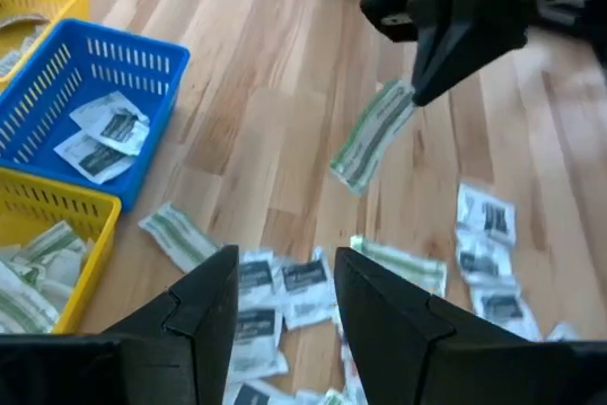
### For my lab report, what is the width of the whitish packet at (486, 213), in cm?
about 5.9 centimetres

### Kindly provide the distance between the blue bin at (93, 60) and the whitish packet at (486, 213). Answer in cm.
about 39.5 centimetres

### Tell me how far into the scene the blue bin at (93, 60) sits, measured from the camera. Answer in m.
about 0.332 metres

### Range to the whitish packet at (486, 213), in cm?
about 34.5 centimetres

